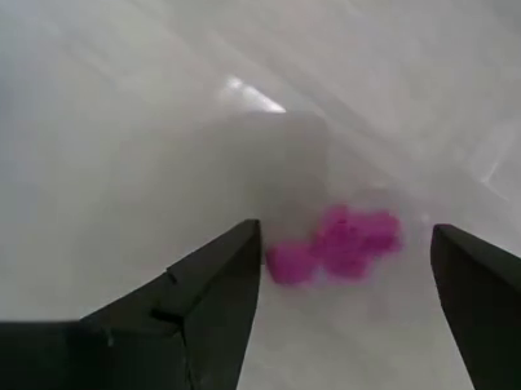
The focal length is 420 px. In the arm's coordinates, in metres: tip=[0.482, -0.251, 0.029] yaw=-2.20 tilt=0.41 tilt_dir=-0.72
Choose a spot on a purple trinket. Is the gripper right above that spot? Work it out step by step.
Purple trinket: at (334, 246)
Where the gripper would land: (342, 234)
Gap right in the picture ≈ -0.003 m
Gap up in the picture ≈ -0.003 m
Picture right, in the arm's axes = (cos(yaw), sin(yaw)) = (cos(-2.20), sin(-2.20)) = (-0.589, -0.808)
Picture up, in the arm's axes = (-sin(yaw), cos(yaw)) = (0.808, -0.589)
Move = gap right × picture right + gap up × picture up = -0.003 × (-0.589, -0.808) + (-0.003) × (0.808, -0.589) = (-0.001, 0.004) m
Target = tip + move = (0.482, -0.251) + (-0.001, 0.004) = (0.481, -0.247) m
Length of the move = √((-0.001)² + 0.004²) = 0.004 m
Lined up (within 0.02 m)? 0.004 < 0.02, so yes
